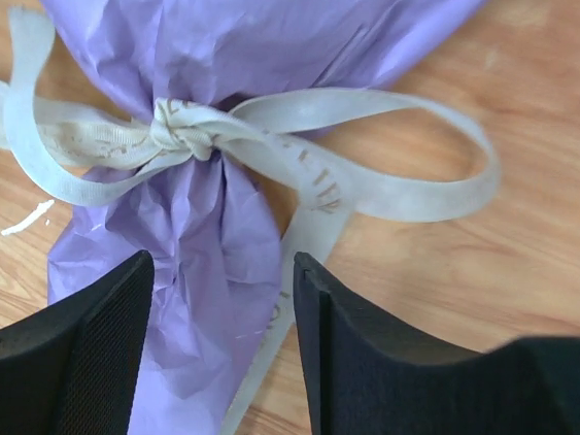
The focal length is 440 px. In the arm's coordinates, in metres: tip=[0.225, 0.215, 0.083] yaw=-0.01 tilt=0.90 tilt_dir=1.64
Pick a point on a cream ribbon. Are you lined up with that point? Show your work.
Cream ribbon: at (55, 133)
Going straight down, the gripper lands at: (236, 254)
Gap right in the image ≈ -0.075 m
Gap up in the image ≈ 0.050 m
Image right, in the arm's axes = (cos(yaw), sin(yaw)) = (cos(-0.01), sin(-0.01)) = (1.000, -0.010)
Image up, in the arm's axes = (-sin(yaw), cos(yaw)) = (0.010, 1.000)
Move = gap right · image right + gap up · image up = -0.075 · (1.000, -0.010) + 0.050 · (0.010, 1.000) = (-0.074, 0.051) m
Target = tip + move = (0.225, 0.215) + (-0.074, 0.051) = (0.151, 0.266) m
Distance to move = √((-0.074)² + 0.051²) = 0.090 m
Lined up (within 0.02 m)? 0.090 ≥ 0.02, so no
